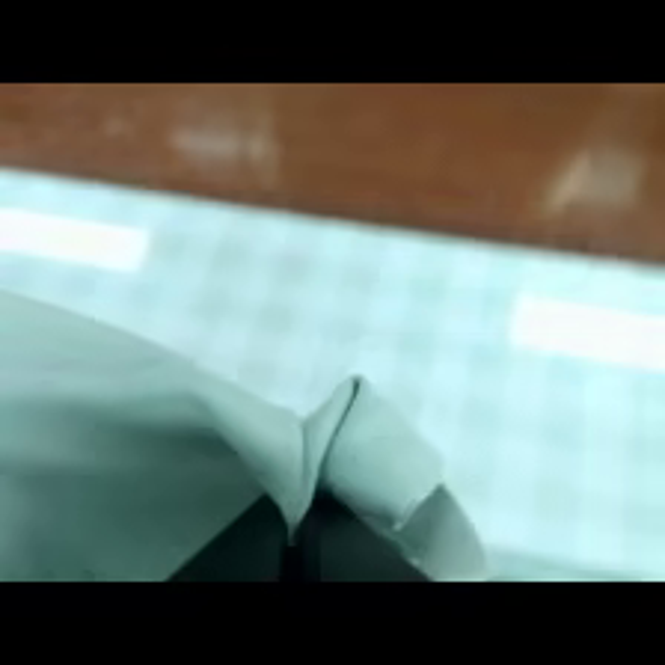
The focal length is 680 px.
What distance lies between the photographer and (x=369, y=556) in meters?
0.142

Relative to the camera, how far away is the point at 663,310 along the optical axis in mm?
711

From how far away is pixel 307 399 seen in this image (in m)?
0.689

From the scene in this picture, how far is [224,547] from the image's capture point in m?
0.146

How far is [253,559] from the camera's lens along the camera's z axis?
14.0 centimetres

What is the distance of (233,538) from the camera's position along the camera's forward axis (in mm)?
151

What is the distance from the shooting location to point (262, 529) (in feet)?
0.515
